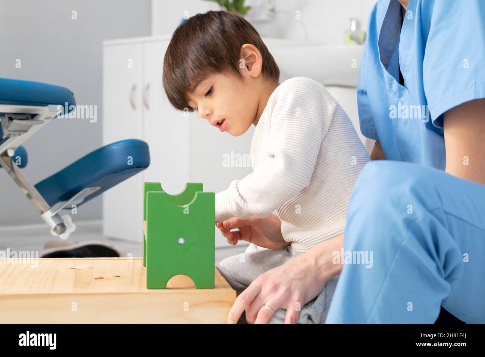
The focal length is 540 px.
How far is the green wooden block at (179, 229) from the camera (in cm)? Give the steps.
Edges: (197, 182), (198, 288)
Actual span ≈ 14.7 cm
Apparent span = √((198 − 197)² + (288 − 182)²) = 106 px
Distance from the camera = focal length × actual span ÷ apparent span = 540 × 14.7 ÷ 106 = 74.9 cm
